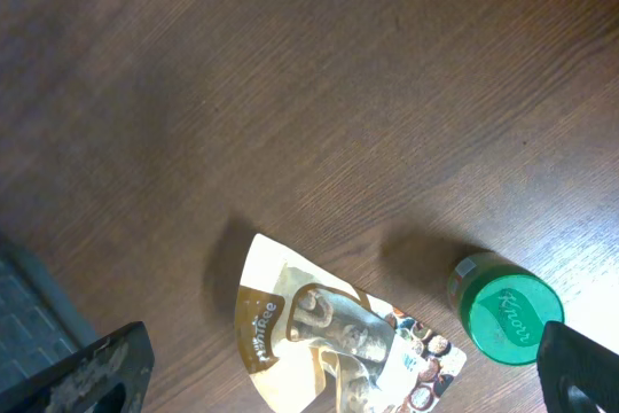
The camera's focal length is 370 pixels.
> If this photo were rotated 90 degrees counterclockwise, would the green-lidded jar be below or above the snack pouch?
above
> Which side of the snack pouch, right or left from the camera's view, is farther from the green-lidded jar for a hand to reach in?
left
